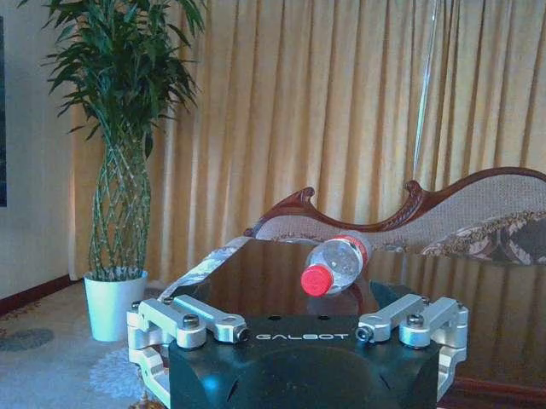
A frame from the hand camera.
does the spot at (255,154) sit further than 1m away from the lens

yes

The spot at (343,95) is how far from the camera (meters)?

Looks like 2.30m.

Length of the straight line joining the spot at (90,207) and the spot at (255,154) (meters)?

Approximately 1.31m.

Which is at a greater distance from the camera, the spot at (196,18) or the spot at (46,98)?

The spot at (46,98), it's more distant.

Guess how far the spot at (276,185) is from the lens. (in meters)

It's about 2.42m away.

